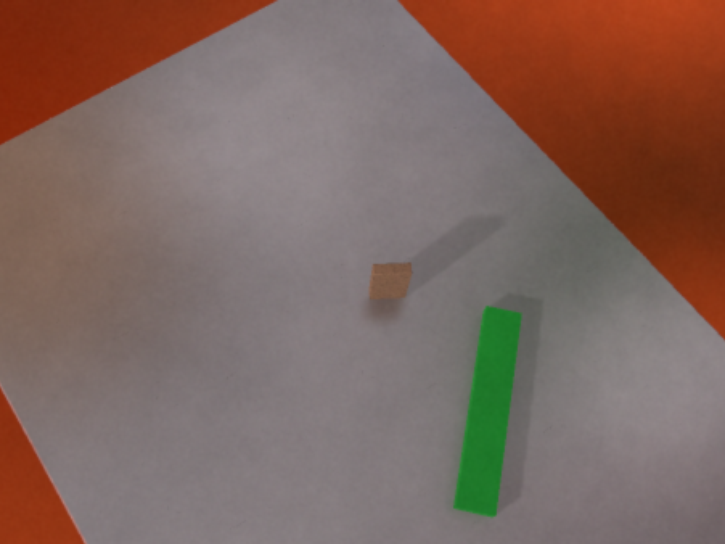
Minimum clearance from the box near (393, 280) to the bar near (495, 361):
7.1 cm
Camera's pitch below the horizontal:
66°
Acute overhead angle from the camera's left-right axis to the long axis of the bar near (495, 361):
78°
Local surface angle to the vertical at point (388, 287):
0°
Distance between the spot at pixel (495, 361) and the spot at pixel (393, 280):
11.1 cm
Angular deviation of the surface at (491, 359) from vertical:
90°
